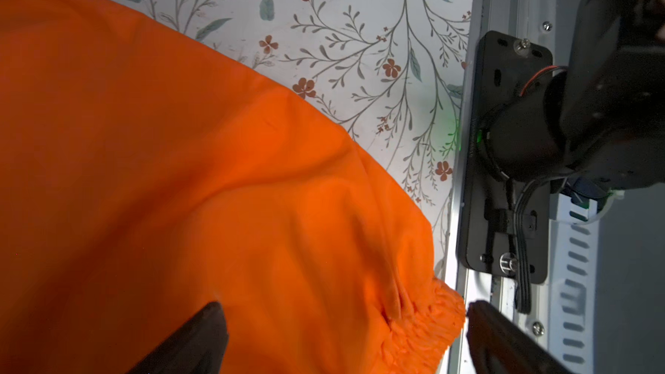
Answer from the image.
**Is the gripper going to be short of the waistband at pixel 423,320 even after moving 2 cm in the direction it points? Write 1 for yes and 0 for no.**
1

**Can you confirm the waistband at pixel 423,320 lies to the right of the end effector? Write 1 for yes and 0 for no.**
1

